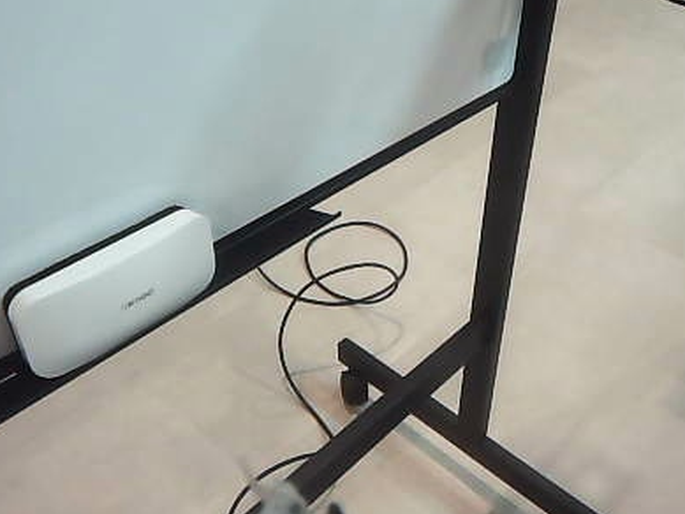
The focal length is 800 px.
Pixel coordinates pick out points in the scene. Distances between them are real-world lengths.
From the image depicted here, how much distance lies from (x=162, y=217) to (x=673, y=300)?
126.9cm

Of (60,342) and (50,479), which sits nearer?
(60,342)

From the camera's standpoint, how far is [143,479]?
1262 mm

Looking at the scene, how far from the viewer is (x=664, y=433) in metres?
1.287

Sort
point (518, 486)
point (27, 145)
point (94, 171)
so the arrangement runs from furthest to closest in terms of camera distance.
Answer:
point (518, 486) > point (94, 171) > point (27, 145)

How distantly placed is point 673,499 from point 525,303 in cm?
45.6

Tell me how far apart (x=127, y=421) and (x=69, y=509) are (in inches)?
6.52

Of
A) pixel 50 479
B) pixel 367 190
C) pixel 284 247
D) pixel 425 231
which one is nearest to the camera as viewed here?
pixel 284 247

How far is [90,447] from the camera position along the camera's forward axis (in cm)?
131.3

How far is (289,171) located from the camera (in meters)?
0.602

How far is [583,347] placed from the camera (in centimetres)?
144.2

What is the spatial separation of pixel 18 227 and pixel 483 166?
1.559 meters

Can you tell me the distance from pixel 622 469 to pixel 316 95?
0.915 meters

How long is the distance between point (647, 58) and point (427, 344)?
1402 mm

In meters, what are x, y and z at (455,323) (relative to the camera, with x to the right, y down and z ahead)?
(0.212, 0.124, 1.500)

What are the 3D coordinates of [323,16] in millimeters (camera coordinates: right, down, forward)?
(-14, -168, 551)

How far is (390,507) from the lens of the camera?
120.4cm

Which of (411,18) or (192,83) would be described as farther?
(411,18)

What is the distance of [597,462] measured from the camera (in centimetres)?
125.3

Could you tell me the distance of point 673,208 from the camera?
1765 mm

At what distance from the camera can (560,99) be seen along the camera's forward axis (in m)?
2.174

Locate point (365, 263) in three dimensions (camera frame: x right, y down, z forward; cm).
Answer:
(4.7, 1.3, 164.3)

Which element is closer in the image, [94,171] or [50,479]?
[94,171]
